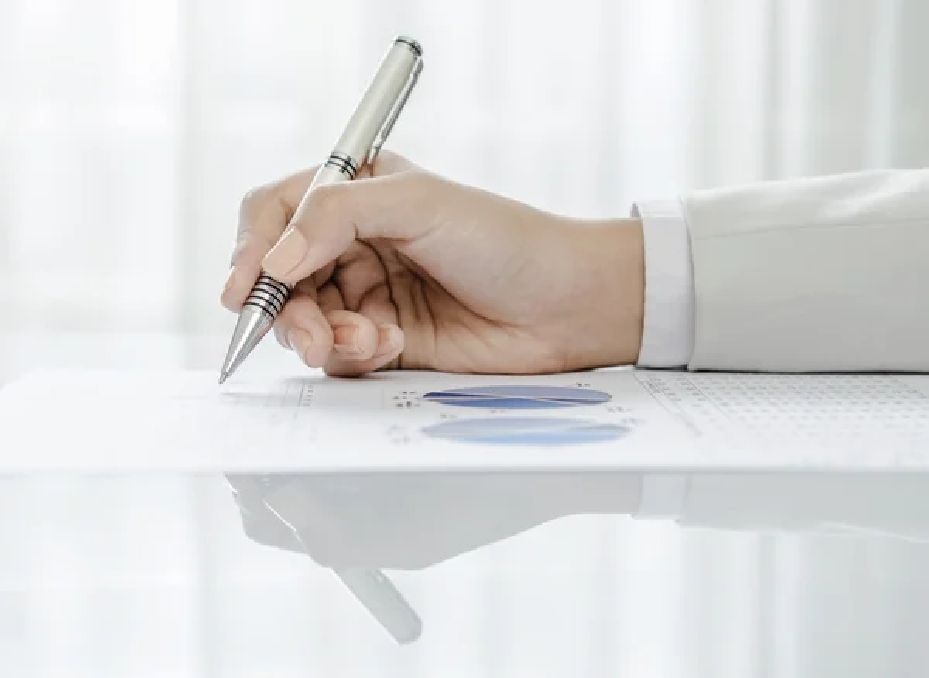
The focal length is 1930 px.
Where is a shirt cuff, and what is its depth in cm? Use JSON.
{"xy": [666, 285], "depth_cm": 68.4}
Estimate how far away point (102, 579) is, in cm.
42.6
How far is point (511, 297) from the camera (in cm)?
68.8
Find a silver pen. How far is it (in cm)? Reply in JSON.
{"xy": [332, 172], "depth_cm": 67.4}
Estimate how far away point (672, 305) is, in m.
0.683
